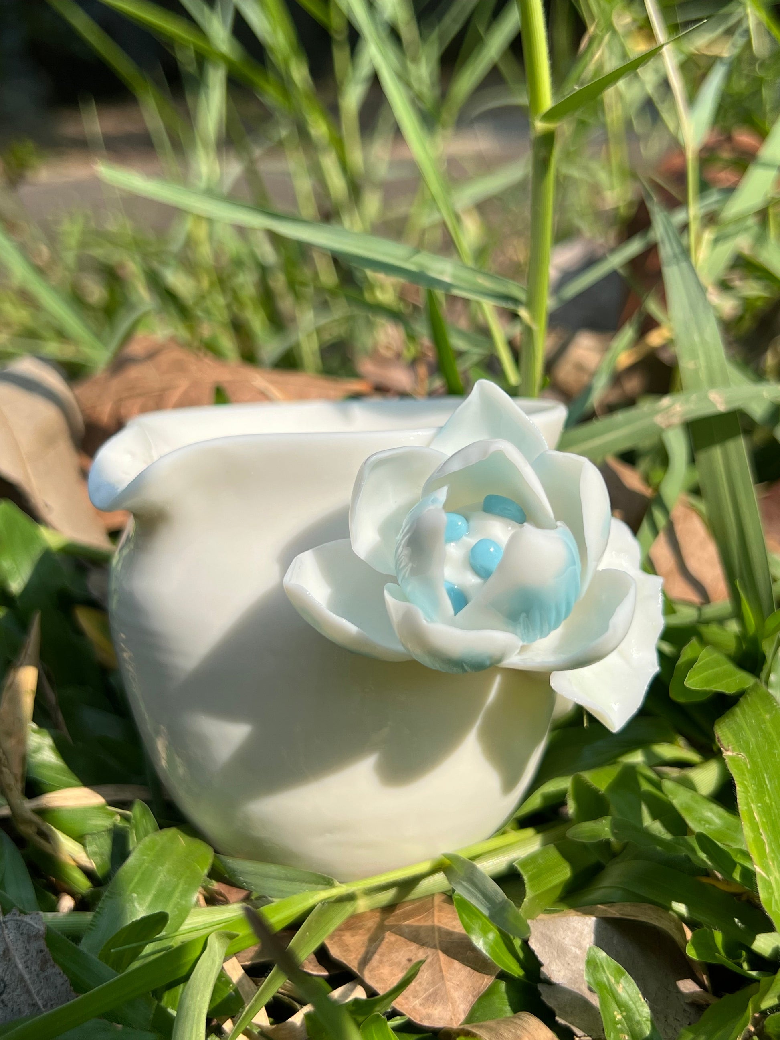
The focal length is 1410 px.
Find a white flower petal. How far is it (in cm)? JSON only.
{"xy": [623, 665], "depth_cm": 25.5}
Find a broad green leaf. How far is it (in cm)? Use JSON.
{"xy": [332, 240], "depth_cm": 31.3}
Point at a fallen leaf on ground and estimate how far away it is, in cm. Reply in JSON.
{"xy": [186, 386], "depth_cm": 39.5}
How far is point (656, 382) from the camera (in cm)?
43.8
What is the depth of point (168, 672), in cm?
25.5
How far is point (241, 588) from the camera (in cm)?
25.1
